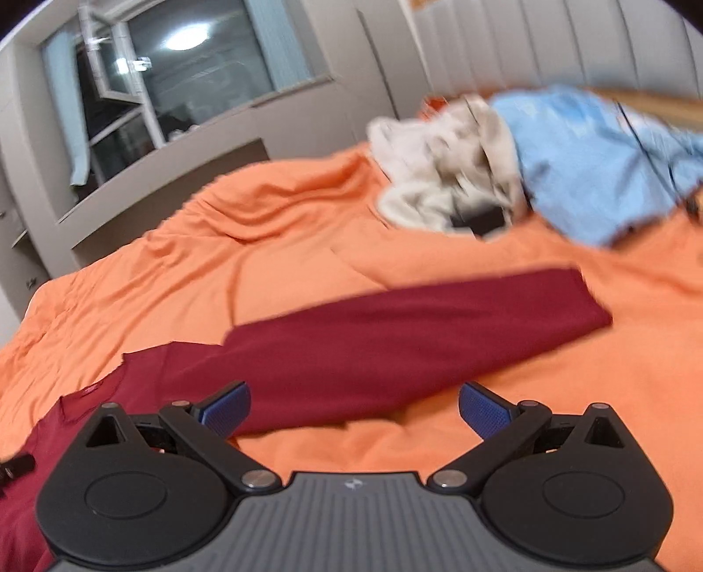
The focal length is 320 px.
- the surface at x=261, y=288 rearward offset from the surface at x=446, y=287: 13 centimeters
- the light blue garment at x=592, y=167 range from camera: 28 centimeters
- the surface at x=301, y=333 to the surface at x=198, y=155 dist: 163 centimeters
